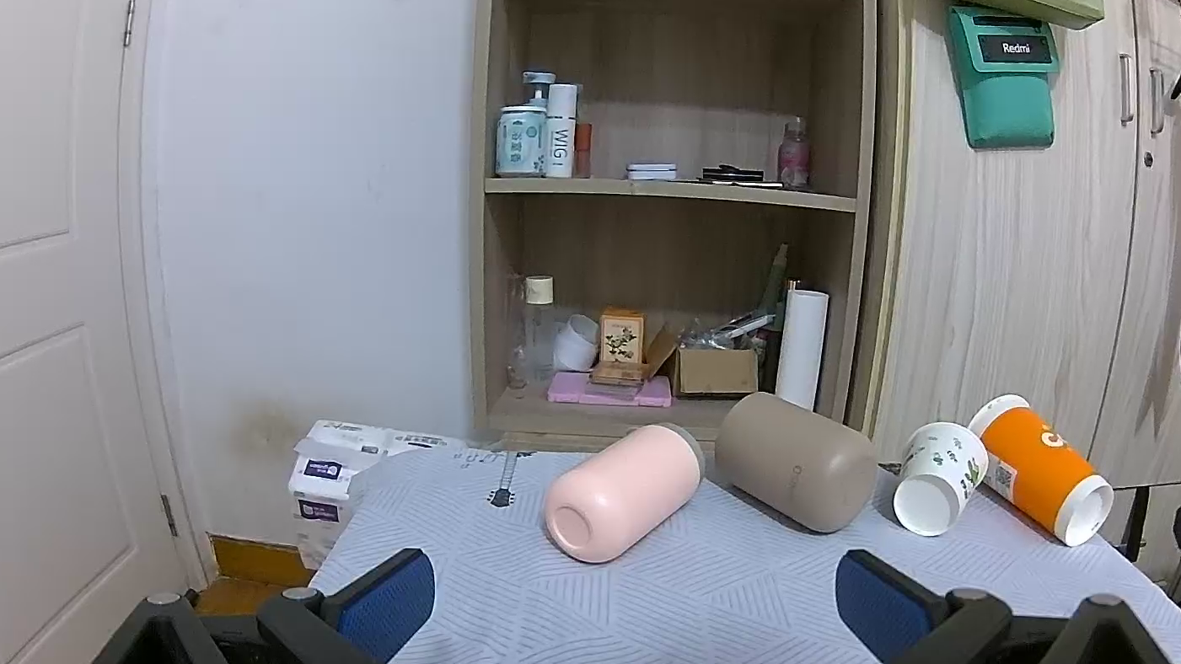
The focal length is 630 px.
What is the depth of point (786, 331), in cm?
84.8
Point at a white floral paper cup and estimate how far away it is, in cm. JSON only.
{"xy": [937, 479], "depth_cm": 41.0}
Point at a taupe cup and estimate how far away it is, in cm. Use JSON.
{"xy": [798, 470], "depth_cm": 40.9}
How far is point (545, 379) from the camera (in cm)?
96.1
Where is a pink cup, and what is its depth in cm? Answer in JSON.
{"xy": [621, 491], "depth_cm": 37.7}
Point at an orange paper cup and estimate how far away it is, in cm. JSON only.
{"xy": [1043, 474], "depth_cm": 42.3}
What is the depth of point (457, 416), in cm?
119.6
